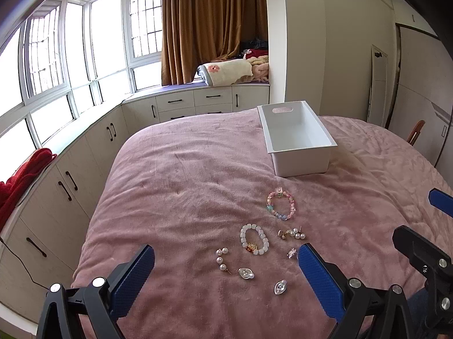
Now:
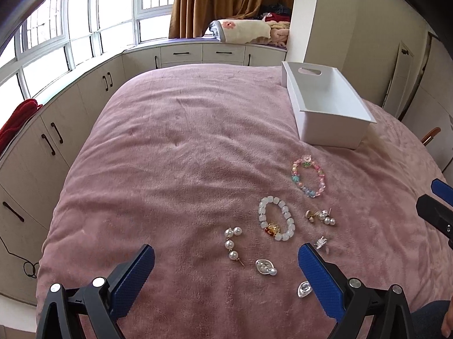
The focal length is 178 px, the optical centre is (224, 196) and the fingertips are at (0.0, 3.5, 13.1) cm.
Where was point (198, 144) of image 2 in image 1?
[194, 191]
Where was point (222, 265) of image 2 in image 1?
[215, 275]
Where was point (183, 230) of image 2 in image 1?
[186, 253]
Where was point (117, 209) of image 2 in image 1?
[138, 242]
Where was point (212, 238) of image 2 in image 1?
[207, 257]
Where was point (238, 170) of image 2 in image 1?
[224, 208]
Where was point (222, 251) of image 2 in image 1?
[215, 265]
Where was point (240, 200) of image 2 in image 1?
[226, 229]
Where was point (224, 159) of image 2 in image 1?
[213, 201]
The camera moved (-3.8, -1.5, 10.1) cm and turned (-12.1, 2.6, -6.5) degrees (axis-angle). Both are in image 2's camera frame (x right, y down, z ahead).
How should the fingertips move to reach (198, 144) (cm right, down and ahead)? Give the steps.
Match in image 1: (194, 191)
Lens distortion: small
Corrected for the turn = (194, 191) rotated by (12.1, -2.6, 6.5) degrees = (188, 148)
Shift in x = 188 - 198 = -10 px
Pixels from centre = 188 - 224 = -36 px
Depth = (focal length * move right - pixels from centre * move ahead) / shift = (178 * (-3.8) - (-36) * 10.1) / (-10) = (-676.4 - (-363.6)) / (-10) = -312.8 / (-10) = 31.3 cm
Right of the camera ≈ -4.6 cm
Down from the camera ≈ -9.5 cm
From the fingertips = (right, down, depth) - fingertips = (-4.6, -9.5, 31.3) - (0.0, 3.5, 13.1) = (-4.6, -13.0, 18.2) cm
Would the fingertips close on that exact spot? no
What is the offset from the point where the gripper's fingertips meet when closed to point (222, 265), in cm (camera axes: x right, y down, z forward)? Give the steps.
Match in image 1: (215, 275)
Lens distortion: too large to triangulate
Estimated depth ≈ 20.6 cm
Right of the camera ≈ -0.2 cm
Down from the camera ≈ 8.6 cm
From the fingertips = (right, down, depth) - fingertips = (-0.2, 8.6, 20.6) - (0.0, 3.5, 13.1) = (-0.2, 5.1, 7.5) cm
Would the fingertips close on that exact spot? no
